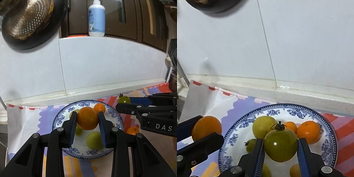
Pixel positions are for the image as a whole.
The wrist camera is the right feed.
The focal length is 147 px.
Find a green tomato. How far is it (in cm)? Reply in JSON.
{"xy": [281, 145], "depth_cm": 10.7}
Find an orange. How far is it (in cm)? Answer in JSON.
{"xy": [309, 131], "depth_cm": 23.9}
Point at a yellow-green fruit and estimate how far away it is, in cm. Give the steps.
Pixel: (264, 126)
Edges: (254, 135), (270, 116)
Apparent size = √((270 − 254)² + (135 − 116)²) = 25 px
Physical size ≈ 4.6 cm
Depth = focal length × physical size / apparent size = 147 × 4.6 / 25 = 27.0 cm
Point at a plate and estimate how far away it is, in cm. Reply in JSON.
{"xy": [328, 148], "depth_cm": 22.9}
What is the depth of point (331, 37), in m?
0.211
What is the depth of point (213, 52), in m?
0.357
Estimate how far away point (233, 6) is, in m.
0.236
